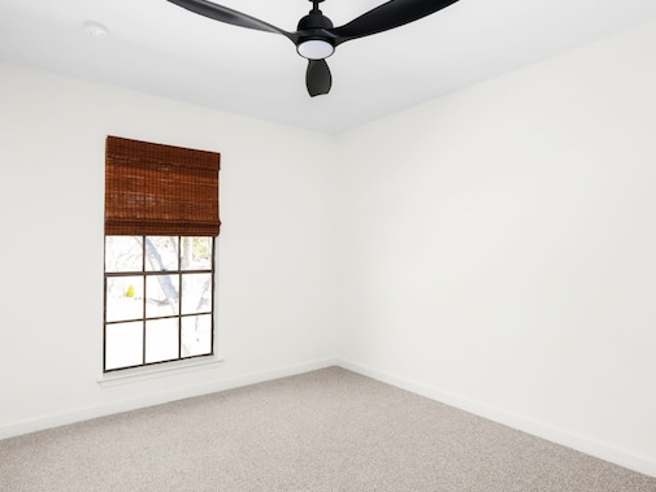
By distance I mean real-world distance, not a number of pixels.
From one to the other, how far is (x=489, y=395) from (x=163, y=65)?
3420mm

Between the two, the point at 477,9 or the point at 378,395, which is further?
the point at 378,395

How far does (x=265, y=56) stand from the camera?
287 cm

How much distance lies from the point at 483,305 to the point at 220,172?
2553 mm

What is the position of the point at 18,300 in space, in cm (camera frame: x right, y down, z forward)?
(-216, 38, 301)

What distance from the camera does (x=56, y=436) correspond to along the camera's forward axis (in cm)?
296

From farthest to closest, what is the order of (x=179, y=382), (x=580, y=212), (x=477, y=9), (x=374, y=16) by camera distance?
(x=179, y=382) → (x=580, y=212) → (x=477, y=9) → (x=374, y=16)

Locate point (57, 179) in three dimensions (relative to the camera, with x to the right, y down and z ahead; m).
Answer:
(-1.97, -0.48, 3.15)

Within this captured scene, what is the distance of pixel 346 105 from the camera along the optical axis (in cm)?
384

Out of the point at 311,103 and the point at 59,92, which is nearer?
the point at 59,92

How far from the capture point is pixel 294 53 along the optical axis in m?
2.84

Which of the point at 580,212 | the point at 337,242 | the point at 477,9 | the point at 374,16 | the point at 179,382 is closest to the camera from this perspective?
the point at 374,16

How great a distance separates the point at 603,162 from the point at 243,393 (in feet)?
10.8

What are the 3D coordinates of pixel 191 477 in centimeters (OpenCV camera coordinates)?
(-78, 132, 245)

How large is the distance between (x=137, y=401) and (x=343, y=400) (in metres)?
1.70

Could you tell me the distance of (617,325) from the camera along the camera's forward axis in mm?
2659

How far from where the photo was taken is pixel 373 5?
2292mm

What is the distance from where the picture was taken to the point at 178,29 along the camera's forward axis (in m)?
2.55

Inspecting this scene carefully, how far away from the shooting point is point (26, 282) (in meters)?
3.03

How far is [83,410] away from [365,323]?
102 inches

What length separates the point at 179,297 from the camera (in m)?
3.79

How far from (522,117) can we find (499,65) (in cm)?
41

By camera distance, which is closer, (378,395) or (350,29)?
(350,29)
